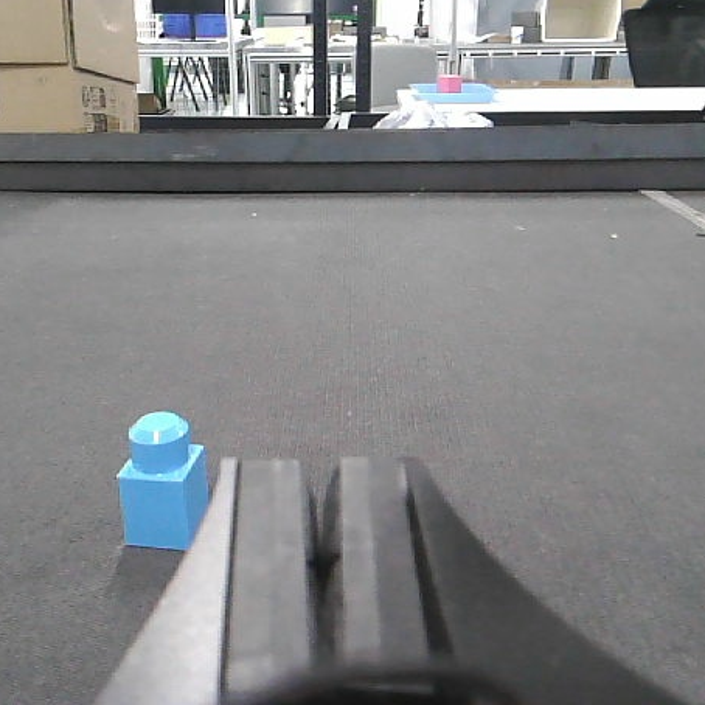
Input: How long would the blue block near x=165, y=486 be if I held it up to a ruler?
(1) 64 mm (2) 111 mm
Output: 1
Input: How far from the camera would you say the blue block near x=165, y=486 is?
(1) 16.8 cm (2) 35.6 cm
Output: 2
